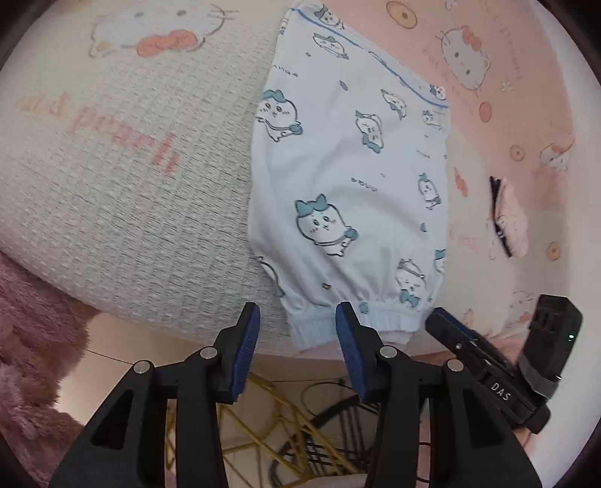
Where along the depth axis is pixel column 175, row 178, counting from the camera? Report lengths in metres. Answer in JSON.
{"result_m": 0.120}
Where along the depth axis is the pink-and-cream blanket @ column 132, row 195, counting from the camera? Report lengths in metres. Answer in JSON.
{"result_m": 0.108}
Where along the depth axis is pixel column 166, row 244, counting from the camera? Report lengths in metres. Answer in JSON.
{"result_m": 0.118}
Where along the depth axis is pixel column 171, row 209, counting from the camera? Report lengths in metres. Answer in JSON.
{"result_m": 0.120}
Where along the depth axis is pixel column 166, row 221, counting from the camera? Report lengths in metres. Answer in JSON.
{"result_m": 0.118}
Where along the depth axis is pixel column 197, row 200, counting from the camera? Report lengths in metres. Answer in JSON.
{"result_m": 0.127}
